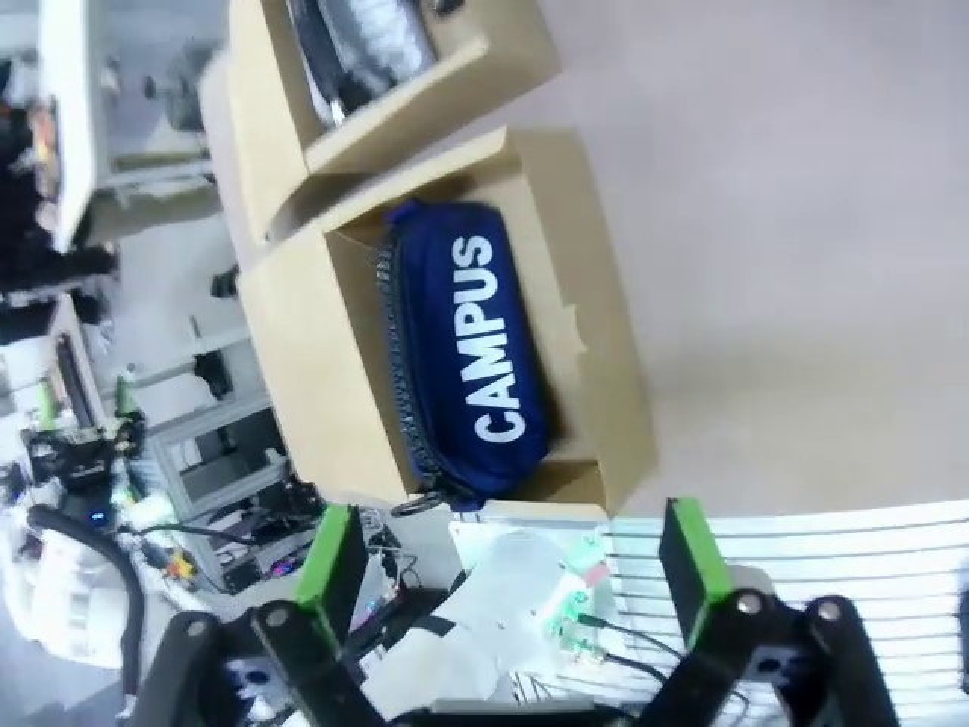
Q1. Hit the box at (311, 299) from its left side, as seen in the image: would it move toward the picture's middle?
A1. yes

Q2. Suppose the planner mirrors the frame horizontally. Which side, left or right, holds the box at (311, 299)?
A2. right

